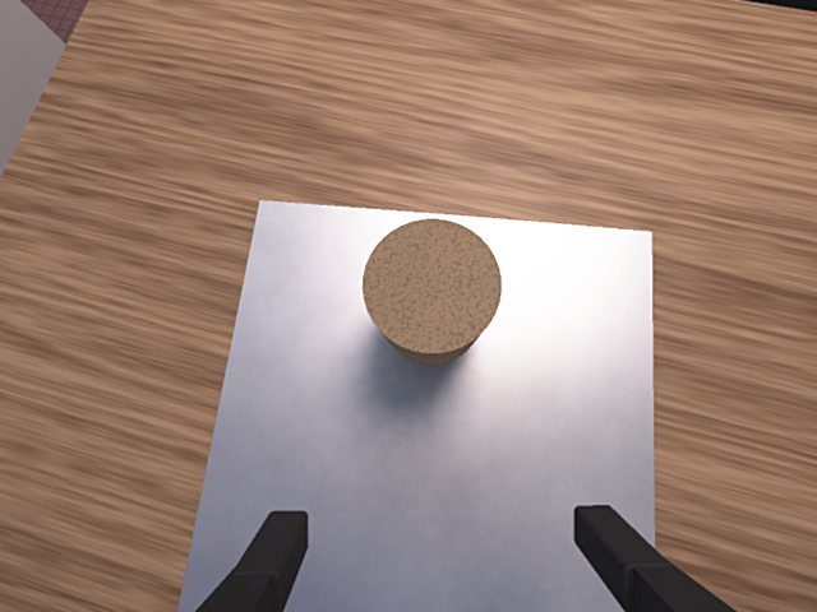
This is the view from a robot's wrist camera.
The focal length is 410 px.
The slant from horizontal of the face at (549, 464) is 0°.
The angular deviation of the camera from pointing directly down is 12°.
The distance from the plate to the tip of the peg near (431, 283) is 6 cm.
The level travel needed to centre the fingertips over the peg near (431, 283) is 7 cm.
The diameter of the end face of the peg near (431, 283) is 5 cm.
